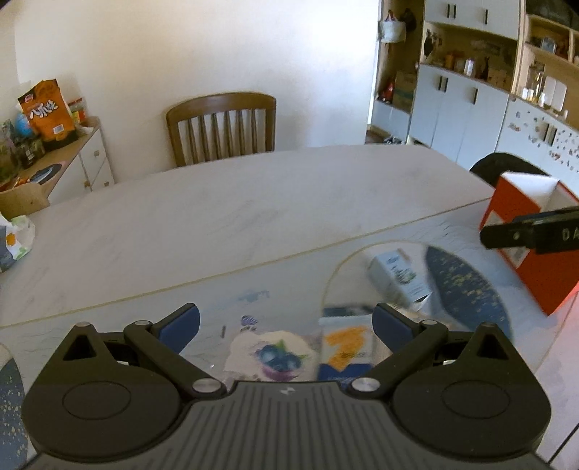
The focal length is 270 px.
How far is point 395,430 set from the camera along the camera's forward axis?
0.04 metres

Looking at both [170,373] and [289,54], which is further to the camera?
[289,54]

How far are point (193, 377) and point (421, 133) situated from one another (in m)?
2.86

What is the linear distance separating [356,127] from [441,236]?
3.746 feet

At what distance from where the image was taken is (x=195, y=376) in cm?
6.3

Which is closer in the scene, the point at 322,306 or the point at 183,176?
the point at 322,306

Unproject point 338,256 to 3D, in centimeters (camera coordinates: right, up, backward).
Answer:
(6.5, -1.9, -33.7)

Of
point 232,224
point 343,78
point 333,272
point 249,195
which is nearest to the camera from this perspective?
point 333,272

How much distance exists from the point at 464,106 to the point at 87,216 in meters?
2.54

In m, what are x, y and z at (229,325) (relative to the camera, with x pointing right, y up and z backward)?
(-0.058, -0.085, -0.260)

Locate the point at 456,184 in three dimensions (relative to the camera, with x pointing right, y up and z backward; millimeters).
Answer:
(377, 126, -509)

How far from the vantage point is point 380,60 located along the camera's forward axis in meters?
2.45

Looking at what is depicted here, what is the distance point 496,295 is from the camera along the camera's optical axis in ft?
0.93

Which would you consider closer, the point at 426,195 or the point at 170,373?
the point at 170,373

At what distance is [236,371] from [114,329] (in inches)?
6.40

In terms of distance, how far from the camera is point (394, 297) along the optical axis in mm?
267

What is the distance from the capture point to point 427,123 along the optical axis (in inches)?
86.20

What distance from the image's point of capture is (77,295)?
27.0cm

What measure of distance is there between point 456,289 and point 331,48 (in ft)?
3.89

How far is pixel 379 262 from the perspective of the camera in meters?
0.29

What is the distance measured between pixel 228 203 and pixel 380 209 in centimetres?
24.4

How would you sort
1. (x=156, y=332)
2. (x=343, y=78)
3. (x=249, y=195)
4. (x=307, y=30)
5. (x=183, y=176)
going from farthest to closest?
(x=343, y=78), (x=307, y=30), (x=183, y=176), (x=249, y=195), (x=156, y=332)

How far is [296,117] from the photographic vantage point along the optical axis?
46.75 inches
